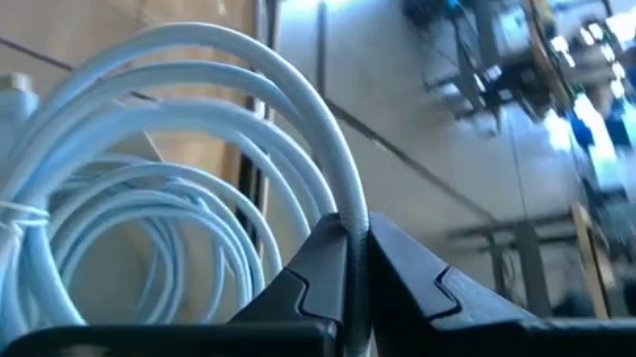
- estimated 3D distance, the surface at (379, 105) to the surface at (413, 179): 0.52 m
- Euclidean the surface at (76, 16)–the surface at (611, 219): 4.60 m
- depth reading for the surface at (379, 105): 2.62 m
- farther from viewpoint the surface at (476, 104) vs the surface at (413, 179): the surface at (476, 104)
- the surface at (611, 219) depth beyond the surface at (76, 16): 3.55 m
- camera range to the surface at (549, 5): 3.20 m
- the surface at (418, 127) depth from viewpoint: 2.97 m
